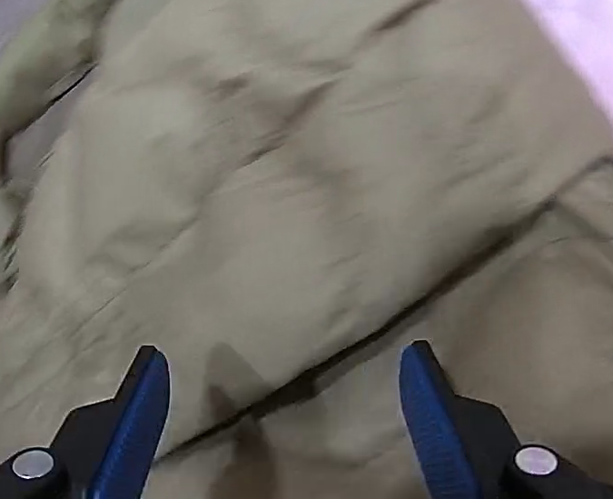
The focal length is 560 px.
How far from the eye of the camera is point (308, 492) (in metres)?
0.14

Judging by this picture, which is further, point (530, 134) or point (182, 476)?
point (182, 476)

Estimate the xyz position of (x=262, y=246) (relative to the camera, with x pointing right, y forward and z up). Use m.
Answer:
(-0.012, 0.155, 0.001)

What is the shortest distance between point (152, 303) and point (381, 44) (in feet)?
0.36

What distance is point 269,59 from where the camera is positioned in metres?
0.17

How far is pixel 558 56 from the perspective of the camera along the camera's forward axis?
0.14 metres

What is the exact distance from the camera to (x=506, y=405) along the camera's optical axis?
122 millimetres

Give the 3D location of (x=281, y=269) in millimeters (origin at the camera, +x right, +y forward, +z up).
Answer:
(-7, 150, -5)

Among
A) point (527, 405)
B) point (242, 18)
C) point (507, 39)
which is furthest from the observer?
point (242, 18)

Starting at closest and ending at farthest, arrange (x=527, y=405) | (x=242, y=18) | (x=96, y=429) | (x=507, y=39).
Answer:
1. (x=96, y=429)
2. (x=527, y=405)
3. (x=507, y=39)
4. (x=242, y=18)

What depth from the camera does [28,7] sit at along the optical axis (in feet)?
1.45

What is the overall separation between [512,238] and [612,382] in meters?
0.04

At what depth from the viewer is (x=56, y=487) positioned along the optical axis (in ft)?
0.23

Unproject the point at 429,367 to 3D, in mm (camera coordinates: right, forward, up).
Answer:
(23, 100, -22)

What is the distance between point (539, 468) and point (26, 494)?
0.238 ft

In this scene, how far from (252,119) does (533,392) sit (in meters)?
0.11

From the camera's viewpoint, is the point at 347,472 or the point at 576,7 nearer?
the point at 347,472

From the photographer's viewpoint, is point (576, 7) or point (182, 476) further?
point (576, 7)

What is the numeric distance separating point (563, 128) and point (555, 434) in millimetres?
78

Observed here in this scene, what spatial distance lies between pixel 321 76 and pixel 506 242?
0.236 feet

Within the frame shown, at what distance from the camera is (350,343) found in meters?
0.14

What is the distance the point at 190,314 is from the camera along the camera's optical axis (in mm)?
167

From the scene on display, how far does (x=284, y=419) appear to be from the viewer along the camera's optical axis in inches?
6.06
